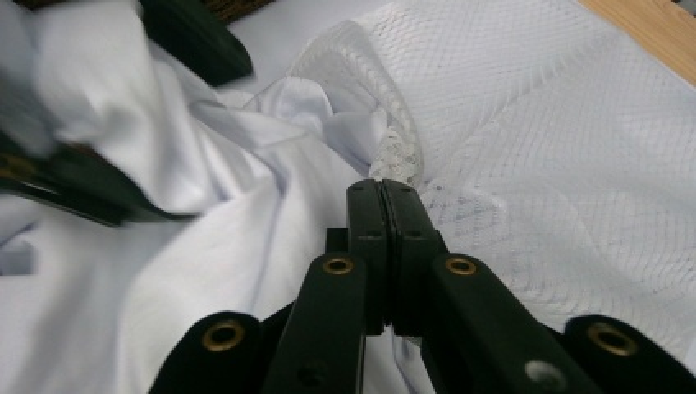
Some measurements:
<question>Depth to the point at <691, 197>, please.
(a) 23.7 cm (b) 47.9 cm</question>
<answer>a</answer>
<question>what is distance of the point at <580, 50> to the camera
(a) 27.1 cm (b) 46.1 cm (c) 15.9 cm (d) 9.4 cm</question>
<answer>a</answer>
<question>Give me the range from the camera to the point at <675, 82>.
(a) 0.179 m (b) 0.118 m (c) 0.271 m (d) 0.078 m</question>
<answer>c</answer>
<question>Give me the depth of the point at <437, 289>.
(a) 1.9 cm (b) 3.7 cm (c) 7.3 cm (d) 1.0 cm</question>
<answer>c</answer>
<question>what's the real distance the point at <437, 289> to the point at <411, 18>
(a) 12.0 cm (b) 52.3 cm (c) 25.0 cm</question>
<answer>c</answer>
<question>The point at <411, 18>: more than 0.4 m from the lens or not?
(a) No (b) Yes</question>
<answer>a</answer>
